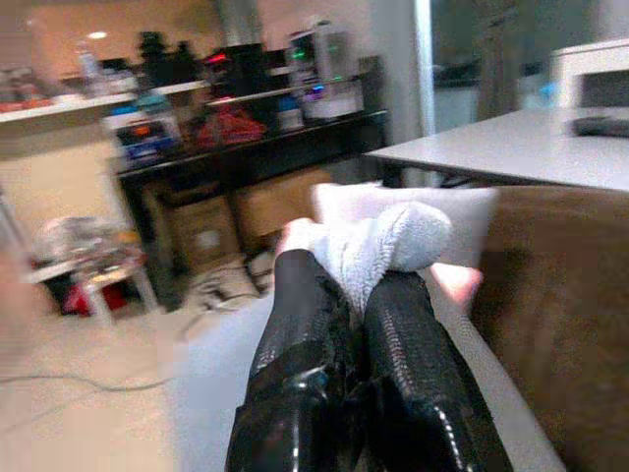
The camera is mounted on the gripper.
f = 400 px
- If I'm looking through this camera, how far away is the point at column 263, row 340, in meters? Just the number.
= 0.068
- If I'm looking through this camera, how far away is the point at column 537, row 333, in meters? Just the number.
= 0.517
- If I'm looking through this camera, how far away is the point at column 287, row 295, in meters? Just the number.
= 0.075
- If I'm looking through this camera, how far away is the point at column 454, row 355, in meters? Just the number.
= 0.063
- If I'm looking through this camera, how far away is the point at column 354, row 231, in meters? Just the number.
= 0.087
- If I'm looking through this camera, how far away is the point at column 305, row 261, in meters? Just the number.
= 0.085
